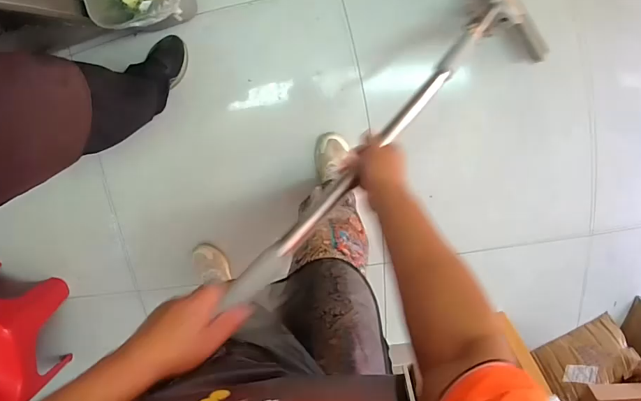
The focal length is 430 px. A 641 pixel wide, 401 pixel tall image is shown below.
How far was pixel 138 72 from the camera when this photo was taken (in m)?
0.940

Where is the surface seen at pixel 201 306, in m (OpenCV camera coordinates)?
(-0.119, 0.108, 0.416)

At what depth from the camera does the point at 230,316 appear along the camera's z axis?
42.7 cm

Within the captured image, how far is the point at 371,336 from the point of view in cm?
59.4

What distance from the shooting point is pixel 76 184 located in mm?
1179

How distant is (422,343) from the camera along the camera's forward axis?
384 millimetres

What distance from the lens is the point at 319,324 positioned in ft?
1.940

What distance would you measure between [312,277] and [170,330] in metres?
0.316

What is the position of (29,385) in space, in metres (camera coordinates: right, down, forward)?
(-0.891, 0.588, 1.030)

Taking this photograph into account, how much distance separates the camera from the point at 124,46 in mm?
1065

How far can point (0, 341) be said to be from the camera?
0.974 meters

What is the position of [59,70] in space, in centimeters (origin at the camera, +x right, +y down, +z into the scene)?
(-37.8, -21.4, 54.5)

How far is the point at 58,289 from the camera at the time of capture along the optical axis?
3.701 ft
